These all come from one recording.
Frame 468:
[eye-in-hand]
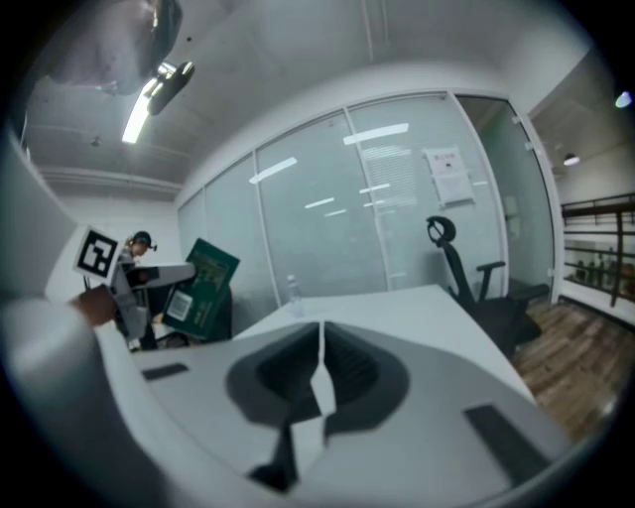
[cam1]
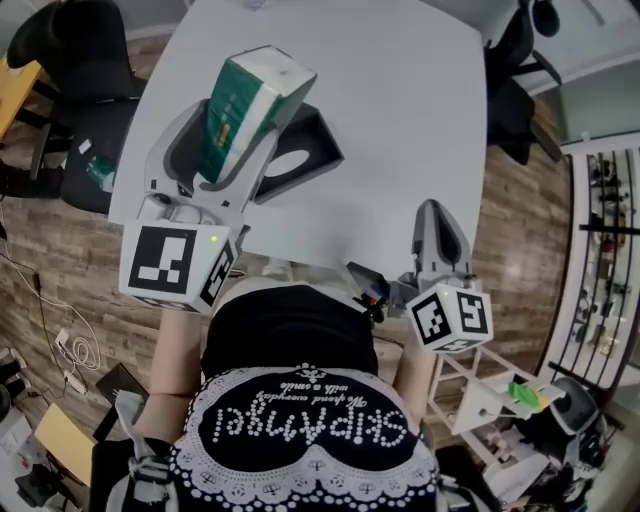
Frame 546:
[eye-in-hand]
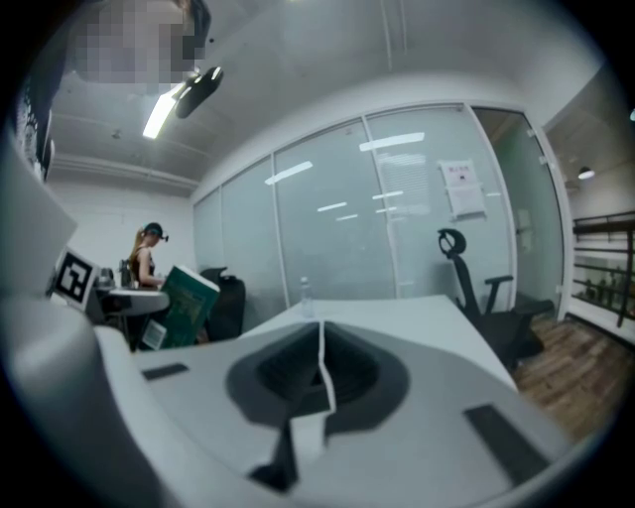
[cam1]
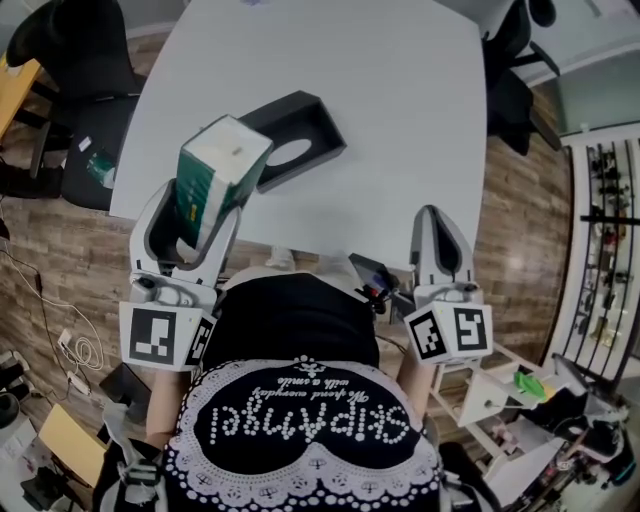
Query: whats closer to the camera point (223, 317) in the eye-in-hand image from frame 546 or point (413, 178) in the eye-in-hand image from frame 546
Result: It looks like point (223, 317) in the eye-in-hand image from frame 546 is nearer.
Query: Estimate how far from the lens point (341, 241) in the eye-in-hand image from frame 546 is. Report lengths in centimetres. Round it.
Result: Somewhere near 128 cm.
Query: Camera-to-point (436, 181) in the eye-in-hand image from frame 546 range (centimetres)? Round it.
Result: Maybe 96 cm.
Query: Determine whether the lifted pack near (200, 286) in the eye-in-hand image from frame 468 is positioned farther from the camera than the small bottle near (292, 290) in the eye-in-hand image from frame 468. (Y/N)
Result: N.
